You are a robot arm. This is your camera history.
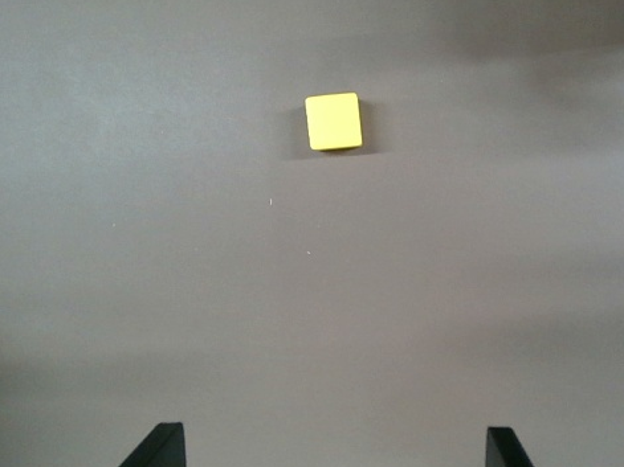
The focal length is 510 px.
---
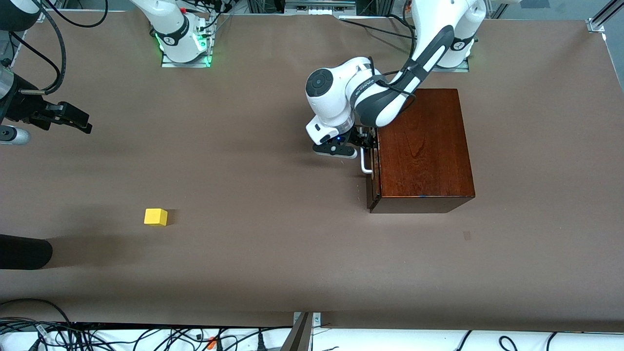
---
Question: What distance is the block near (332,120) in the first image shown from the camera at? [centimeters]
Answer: 48.9

